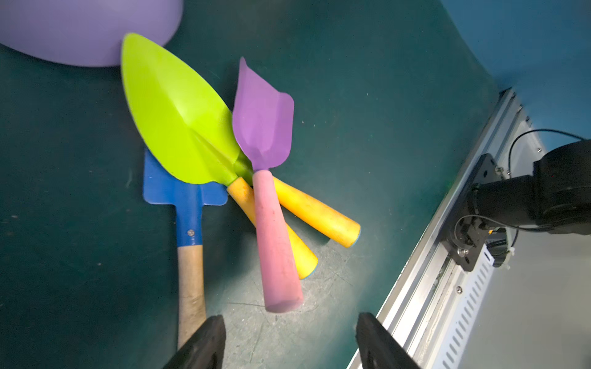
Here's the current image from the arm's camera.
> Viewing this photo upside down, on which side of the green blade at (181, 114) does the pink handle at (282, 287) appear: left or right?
left
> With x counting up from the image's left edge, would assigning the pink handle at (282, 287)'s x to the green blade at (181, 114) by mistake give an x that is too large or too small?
too large
